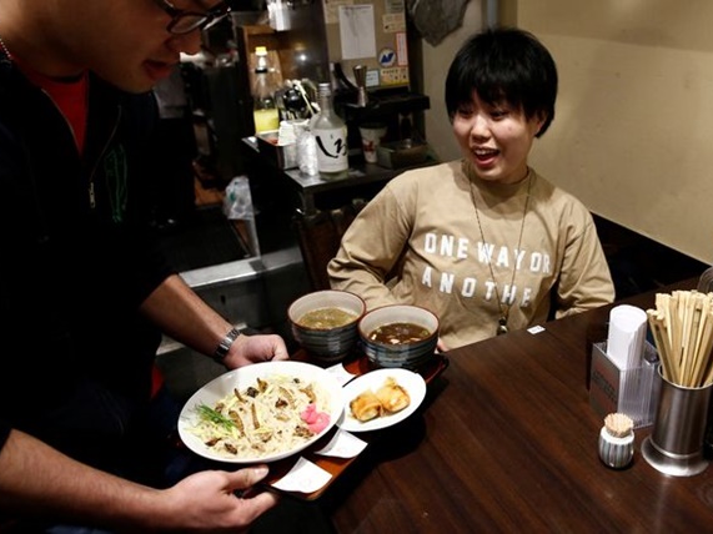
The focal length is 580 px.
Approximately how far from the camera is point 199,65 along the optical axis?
5.96 meters

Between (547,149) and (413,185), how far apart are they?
42.6 inches

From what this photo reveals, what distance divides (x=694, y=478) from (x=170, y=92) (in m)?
4.77

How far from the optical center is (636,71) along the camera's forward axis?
6.88ft

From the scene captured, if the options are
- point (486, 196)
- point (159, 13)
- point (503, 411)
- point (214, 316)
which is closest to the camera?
point (159, 13)

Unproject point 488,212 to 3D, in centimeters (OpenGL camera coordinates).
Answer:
(41, 17, -179)

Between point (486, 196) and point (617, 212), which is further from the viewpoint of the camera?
point (617, 212)

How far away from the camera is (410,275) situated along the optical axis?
74.3 inches

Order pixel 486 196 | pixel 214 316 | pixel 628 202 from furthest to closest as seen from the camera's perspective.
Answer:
pixel 628 202
pixel 486 196
pixel 214 316

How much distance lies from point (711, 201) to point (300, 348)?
1.48 metres

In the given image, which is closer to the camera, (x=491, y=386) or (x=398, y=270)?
(x=491, y=386)

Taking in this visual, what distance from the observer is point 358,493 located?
1036mm

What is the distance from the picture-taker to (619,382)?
3.63 ft

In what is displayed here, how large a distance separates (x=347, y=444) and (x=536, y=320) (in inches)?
37.3

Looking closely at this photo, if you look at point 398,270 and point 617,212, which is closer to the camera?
point 398,270

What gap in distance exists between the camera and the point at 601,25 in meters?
2.19

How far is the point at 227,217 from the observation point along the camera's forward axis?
482 centimetres

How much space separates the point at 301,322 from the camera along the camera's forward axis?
4.63ft

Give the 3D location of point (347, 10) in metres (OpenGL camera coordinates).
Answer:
(-0.04, 1.26, -2.85)

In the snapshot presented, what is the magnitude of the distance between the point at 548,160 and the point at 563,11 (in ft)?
2.04

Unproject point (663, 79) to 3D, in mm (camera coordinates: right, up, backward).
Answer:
(1058, 647, -2001)

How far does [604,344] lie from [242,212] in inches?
139

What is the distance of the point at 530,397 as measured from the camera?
1246 mm
